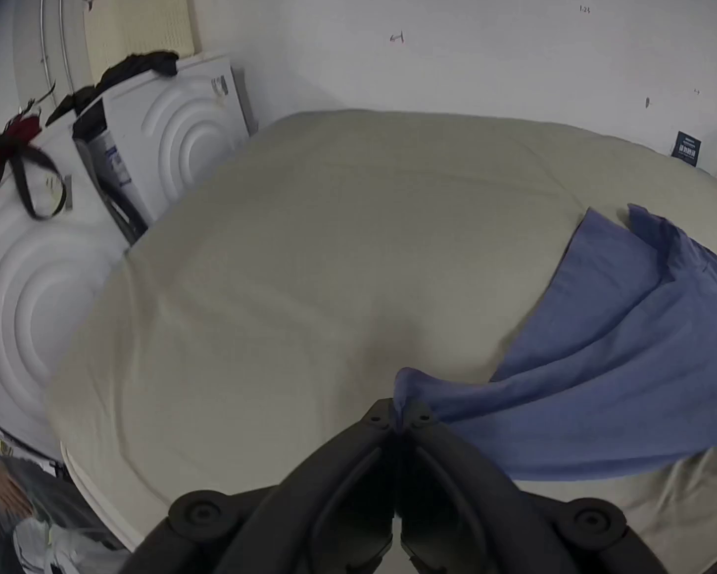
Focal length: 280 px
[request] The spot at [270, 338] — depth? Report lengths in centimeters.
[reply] ~27 centimeters.
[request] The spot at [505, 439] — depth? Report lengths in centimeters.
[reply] ~16 centimeters.
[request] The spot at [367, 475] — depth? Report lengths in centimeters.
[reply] ~7 centimeters.
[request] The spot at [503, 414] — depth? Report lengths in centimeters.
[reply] ~18 centimeters.
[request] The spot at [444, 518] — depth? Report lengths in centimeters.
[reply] ~6 centimeters.
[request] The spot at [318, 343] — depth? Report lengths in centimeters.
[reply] ~26 centimeters.
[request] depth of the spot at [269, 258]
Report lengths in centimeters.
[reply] ~35 centimeters.
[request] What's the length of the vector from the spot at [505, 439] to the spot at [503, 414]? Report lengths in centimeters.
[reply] ~2 centimeters.
